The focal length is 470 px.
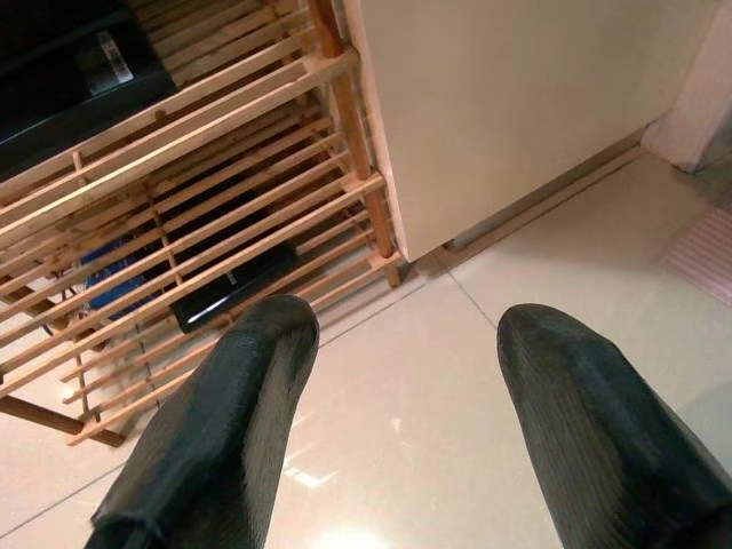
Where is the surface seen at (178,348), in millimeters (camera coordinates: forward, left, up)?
(830, 344, -129)

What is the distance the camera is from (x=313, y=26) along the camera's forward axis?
1.554 feet

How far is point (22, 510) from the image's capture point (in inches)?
30.91

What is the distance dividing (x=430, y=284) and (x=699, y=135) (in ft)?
1.862

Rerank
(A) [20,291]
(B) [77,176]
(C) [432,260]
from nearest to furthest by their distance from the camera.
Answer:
(B) [77,176], (A) [20,291], (C) [432,260]

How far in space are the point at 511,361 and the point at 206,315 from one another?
0.731 m

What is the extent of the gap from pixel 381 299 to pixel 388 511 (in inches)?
13.73

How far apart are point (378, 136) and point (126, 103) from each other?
0.278 metres

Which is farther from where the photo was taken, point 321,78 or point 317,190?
point 317,190

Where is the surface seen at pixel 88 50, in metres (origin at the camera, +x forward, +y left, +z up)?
(0.459, 0.284, 0.228)

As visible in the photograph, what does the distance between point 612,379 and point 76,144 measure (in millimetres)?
529

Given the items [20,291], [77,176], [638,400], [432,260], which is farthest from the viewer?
[432,260]

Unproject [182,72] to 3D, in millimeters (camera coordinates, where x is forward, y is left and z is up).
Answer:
(501, 206, 224)

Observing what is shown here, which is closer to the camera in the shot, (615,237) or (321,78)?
(321,78)

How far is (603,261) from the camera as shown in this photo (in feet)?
2.651

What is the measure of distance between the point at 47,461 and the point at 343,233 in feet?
2.212

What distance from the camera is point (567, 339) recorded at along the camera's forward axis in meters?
0.075

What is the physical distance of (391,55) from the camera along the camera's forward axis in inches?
18.36

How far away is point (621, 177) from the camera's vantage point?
86.6 cm

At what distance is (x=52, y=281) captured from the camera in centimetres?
70.4

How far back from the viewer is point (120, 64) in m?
0.450

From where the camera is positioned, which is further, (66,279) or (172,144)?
(66,279)

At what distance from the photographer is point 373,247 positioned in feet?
2.765
